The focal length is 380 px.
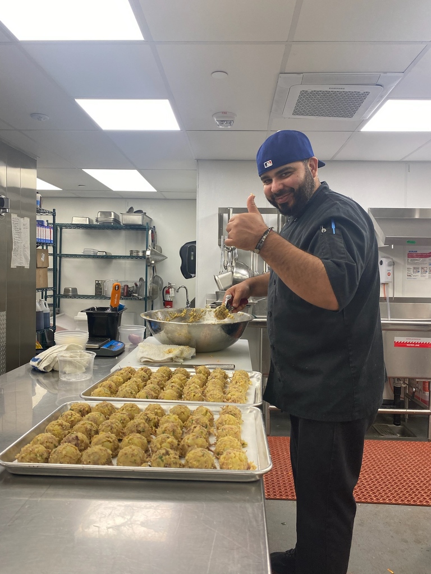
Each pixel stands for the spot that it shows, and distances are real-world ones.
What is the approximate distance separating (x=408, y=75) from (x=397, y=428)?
9.07ft

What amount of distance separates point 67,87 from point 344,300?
2.33 m

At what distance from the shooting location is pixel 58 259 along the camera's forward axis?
6.02 meters

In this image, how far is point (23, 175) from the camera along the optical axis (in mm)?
3861

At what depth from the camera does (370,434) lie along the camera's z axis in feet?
10.6

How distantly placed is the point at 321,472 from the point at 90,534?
82 cm

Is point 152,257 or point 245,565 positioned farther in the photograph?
point 152,257

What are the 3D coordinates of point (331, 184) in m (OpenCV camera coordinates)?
(1.22, -1.08, 3.98)

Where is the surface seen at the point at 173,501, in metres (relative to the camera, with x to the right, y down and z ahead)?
(-0.08, 0.39, 0.69)

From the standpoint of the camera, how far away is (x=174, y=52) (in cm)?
205

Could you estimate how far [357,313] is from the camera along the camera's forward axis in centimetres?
120

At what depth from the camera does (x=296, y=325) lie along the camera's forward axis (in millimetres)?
1258

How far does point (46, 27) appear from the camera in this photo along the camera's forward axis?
1860 mm

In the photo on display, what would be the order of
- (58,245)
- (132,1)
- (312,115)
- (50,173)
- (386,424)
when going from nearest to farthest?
(132,1) < (312,115) < (386,424) < (50,173) < (58,245)

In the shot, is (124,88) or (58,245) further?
(58,245)

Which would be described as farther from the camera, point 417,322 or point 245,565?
point 417,322

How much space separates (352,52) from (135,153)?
2313 mm

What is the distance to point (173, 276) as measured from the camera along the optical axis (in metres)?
6.20

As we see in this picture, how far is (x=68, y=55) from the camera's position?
2.08 metres

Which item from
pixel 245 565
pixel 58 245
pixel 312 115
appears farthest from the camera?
pixel 58 245

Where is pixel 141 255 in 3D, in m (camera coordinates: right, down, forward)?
(-1.09, -0.47, 5.63)

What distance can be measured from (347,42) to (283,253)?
1508 millimetres

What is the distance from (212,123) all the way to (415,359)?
8.31ft
